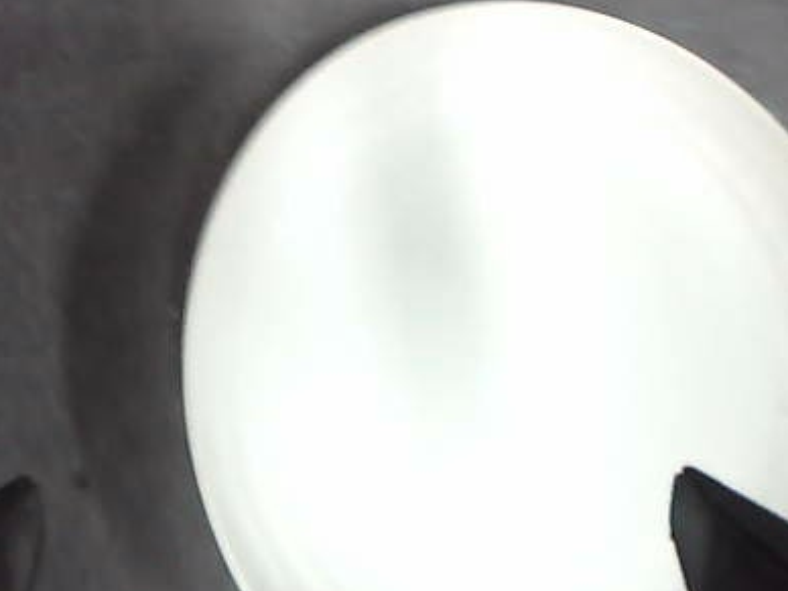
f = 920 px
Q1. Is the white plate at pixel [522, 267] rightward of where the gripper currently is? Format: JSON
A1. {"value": true}

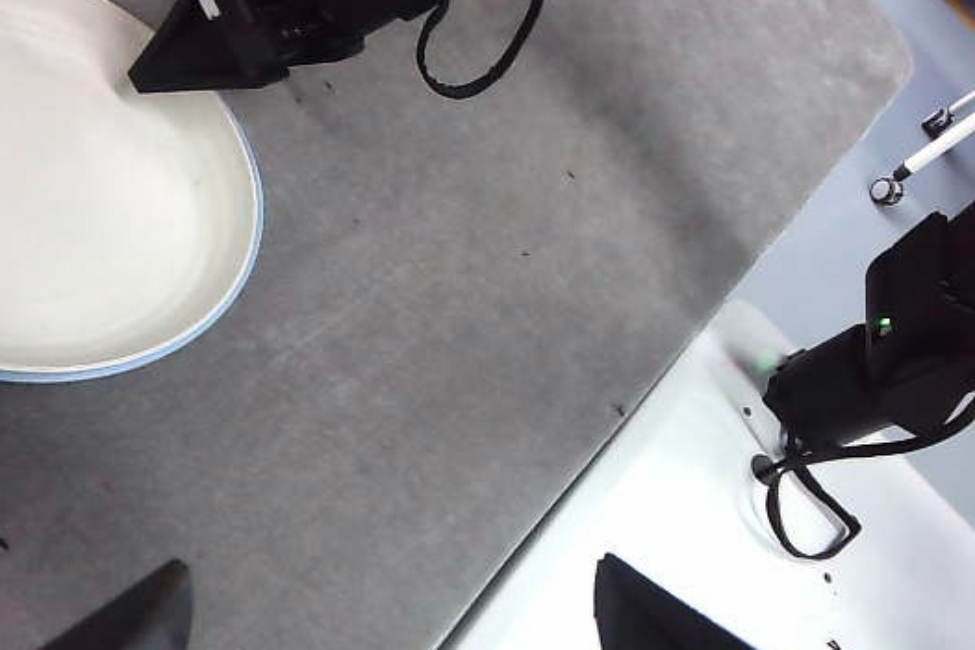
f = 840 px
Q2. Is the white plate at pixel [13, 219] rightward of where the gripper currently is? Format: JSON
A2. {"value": false}

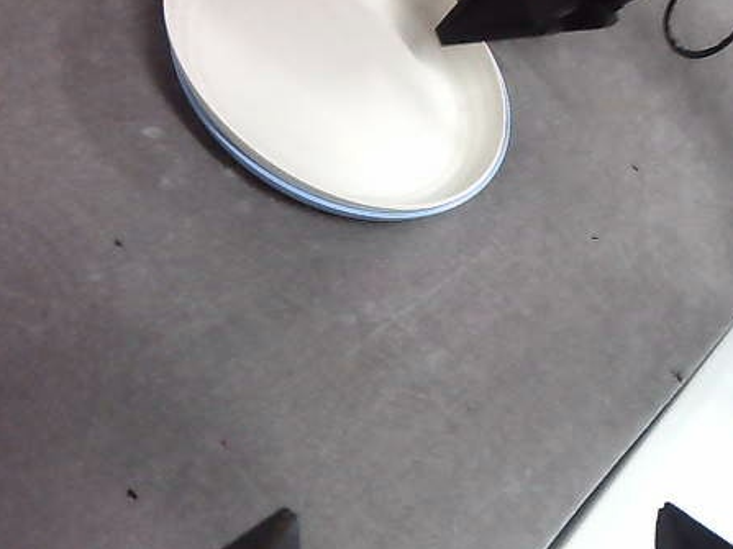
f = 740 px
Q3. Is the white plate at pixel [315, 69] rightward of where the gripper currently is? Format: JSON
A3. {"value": false}

